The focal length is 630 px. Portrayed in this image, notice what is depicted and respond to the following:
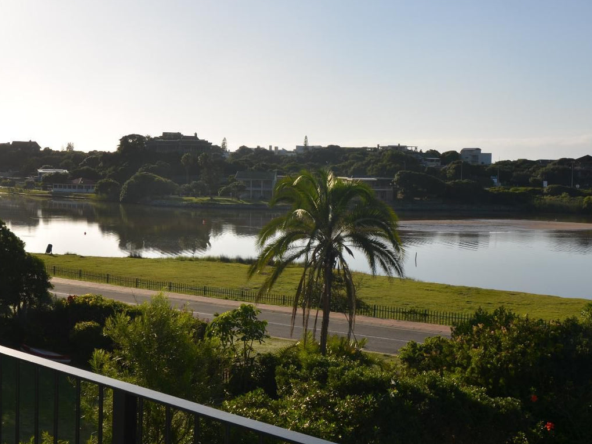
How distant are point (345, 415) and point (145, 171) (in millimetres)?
39057

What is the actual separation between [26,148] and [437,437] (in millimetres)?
34150

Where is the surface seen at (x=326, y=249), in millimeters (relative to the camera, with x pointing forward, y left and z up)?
(13457, -638, -575)

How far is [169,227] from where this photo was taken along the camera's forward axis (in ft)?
135

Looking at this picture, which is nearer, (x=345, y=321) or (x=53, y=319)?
(x=53, y=319)

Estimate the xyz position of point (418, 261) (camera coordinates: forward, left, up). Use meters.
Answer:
(36.27, -6.90, -2.22)

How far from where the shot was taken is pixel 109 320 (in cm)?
808

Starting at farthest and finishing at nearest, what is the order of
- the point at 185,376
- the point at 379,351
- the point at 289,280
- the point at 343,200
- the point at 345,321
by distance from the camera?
the point at 289,280, the point at 345,321, the point at 379,351, the point at 343,200, the point at 185,376

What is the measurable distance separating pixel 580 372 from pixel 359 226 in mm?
5527

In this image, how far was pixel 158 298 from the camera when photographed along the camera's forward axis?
8.00 m

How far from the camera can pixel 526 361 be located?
8.68 meters

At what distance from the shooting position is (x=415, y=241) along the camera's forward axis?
3944cm

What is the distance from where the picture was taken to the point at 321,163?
43.6 metres

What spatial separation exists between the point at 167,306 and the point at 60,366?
22.0ft

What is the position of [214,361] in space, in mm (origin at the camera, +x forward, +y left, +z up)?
(9494, 1229, -2088)

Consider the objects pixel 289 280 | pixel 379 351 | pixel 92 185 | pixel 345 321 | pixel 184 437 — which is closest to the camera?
pixel 184 437

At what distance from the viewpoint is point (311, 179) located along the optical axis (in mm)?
13231

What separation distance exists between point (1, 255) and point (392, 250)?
9740mm

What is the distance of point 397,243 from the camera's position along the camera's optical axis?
13367mm

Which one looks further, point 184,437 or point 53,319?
point 53,319

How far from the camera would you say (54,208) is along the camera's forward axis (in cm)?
3831

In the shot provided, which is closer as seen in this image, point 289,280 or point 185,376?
point 185,376

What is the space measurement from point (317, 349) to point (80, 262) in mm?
21207
